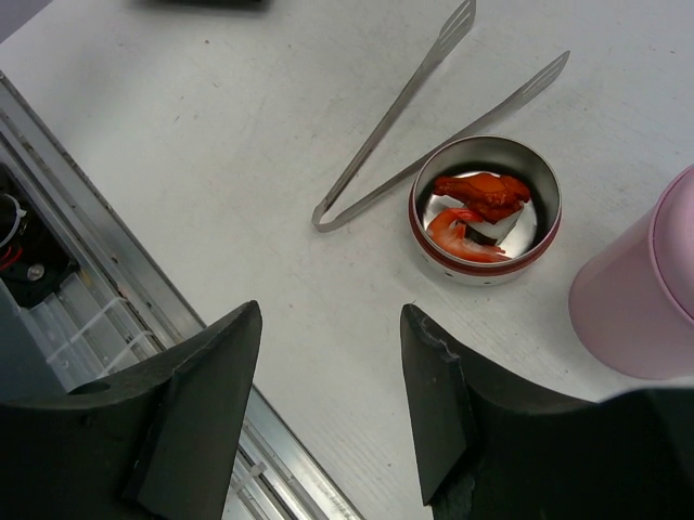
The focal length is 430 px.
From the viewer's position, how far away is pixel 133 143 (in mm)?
475

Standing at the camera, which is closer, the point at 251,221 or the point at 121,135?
the point at 251,221

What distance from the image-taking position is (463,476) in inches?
2.93

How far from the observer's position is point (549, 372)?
328 mm

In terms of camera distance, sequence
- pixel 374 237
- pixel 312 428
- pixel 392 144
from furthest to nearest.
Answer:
pixel 392 144
pixel 374 237
pixel 312 428

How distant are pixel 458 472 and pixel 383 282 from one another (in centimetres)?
29.8

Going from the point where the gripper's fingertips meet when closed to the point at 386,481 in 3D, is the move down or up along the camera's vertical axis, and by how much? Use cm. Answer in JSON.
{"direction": "down", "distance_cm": 15.0}

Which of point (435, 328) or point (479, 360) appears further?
point (435, 328)

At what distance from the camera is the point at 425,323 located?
0.123 metres

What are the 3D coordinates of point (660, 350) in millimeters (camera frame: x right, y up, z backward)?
(181, -49, -243)

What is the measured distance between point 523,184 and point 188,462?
31.3 cm

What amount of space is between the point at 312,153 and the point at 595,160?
0.261m

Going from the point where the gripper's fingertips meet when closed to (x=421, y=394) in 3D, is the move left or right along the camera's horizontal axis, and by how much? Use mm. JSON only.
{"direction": "right", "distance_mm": 26}

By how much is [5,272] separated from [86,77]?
0.258 metres

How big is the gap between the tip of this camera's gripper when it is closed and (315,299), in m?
0.233

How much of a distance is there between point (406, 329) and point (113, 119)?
498 mm

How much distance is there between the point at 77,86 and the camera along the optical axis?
52.0cm

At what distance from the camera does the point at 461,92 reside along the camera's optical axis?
0.417 m

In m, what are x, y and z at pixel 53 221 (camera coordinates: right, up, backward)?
(-0.325, 0.050, -0.464)

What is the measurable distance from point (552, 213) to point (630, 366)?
122 mm

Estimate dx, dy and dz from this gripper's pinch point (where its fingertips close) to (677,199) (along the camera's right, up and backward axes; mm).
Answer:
(161, 48, -47)

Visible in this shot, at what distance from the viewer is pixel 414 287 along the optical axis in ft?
1.206

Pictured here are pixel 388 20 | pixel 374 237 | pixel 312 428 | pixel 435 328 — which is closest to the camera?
pixel 435 328

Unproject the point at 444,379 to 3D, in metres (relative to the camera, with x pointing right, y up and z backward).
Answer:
(0.020, -0.023, -0.087)

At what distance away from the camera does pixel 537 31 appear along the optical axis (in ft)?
1.382

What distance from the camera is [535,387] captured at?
80mm
